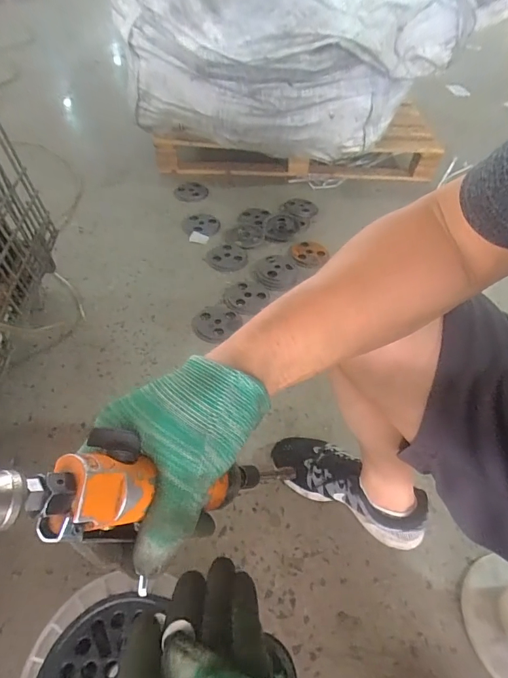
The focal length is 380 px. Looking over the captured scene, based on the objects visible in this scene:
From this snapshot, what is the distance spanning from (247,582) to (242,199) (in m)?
1.289

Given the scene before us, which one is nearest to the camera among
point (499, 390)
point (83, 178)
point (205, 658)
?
point (205, 658)

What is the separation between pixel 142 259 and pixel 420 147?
110.6cm

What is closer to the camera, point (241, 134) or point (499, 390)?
point (499, 390)

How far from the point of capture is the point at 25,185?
0.755 meters

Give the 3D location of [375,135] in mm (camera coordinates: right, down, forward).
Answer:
(407, -682, 1260)

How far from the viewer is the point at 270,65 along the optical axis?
3.232 feet

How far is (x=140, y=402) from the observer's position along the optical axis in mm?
223

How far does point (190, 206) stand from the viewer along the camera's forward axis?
1322 millimetres

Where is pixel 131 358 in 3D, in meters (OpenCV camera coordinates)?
(-0.290, 0.047, 0.887)

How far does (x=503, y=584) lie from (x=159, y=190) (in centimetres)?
138.8

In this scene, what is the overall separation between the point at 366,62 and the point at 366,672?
138.9 cm

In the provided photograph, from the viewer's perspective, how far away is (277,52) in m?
0.958

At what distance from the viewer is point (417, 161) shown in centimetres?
140.9

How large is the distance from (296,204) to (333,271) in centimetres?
109.6

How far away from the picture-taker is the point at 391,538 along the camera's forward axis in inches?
25.17

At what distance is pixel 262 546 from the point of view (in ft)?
2.132

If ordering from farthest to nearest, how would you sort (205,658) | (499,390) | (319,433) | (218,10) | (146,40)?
(146,40)
(218,10)
(319,433)
(499,390)
(205,658)

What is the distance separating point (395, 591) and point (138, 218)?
1.121 meters

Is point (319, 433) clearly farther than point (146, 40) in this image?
No

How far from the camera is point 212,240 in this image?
1189 millimetres

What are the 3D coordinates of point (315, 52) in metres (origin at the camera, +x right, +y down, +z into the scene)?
(0.162, -0.749, 0.984)
